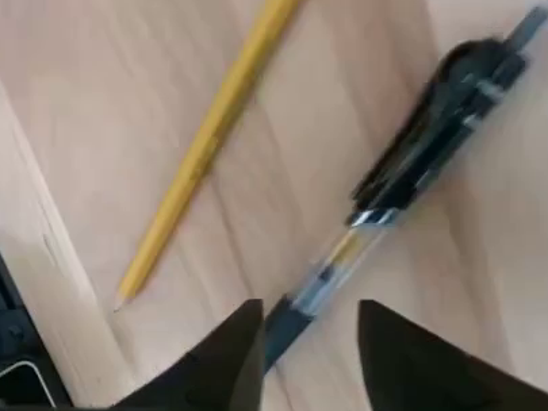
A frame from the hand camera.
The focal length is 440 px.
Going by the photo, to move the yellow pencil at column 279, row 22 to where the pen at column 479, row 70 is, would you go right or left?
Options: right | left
right
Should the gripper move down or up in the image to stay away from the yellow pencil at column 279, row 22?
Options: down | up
down
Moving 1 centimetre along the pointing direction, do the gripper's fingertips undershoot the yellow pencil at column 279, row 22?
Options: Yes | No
Yes
